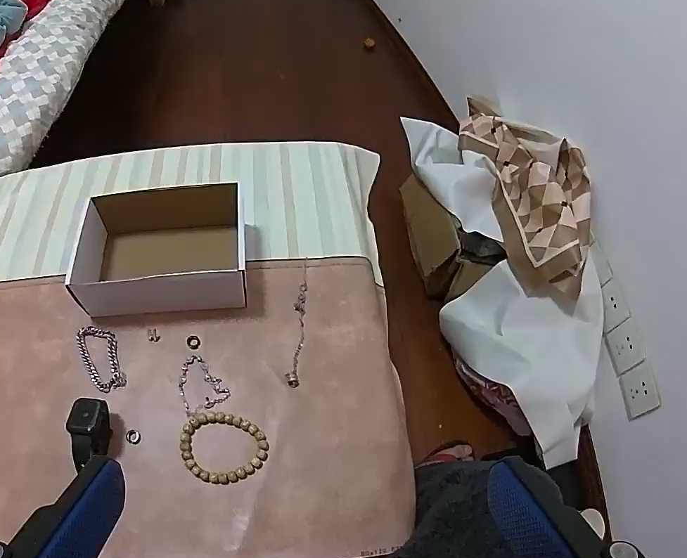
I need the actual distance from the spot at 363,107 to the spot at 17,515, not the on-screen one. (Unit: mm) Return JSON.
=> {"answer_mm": 1491}
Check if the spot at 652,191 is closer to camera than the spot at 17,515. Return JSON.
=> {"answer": false}
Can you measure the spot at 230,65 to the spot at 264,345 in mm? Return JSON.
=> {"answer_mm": 1470}
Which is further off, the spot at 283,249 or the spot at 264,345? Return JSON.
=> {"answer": "spot at 283,249"}
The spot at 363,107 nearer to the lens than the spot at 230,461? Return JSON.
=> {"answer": false}
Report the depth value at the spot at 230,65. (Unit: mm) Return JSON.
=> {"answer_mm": 1529}
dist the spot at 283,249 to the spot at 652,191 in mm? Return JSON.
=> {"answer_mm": 666}
